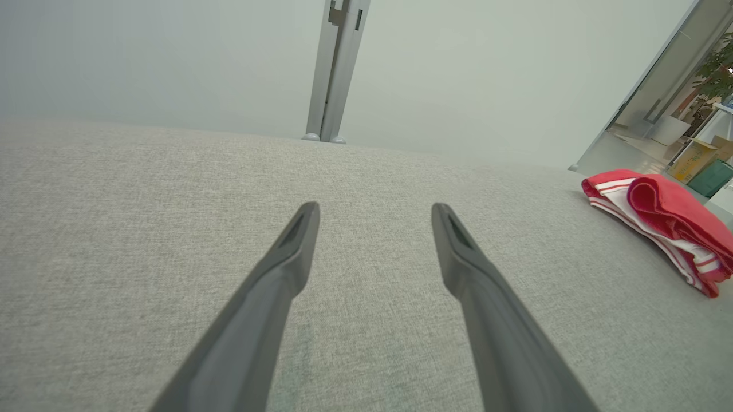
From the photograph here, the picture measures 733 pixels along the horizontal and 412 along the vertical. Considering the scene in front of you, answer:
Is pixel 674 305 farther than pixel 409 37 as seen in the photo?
No

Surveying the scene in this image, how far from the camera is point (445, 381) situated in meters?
0.142

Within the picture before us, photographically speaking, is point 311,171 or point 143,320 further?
point 311,171

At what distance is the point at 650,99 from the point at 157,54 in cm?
530.5

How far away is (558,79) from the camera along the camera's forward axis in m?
0.774

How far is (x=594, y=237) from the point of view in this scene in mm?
313

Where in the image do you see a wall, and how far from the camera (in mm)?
[172, 58], 460 mm

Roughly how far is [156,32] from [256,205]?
0.437 m

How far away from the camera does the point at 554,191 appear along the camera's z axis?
40.3cm

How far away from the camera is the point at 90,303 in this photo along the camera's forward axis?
126 mm

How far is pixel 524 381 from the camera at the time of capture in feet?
0.167

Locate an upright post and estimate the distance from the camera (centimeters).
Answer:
(338, 69), 56.6 centimeters

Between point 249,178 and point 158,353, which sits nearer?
point 158,353

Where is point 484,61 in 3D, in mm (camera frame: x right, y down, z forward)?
(282, -325, 663)

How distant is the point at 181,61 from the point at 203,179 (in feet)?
1.260

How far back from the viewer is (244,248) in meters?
0.174

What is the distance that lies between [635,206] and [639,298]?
6.40 inches

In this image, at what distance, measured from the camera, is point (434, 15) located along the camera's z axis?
0.562 metres

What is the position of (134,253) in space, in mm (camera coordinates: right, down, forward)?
(-131, 32, 151)
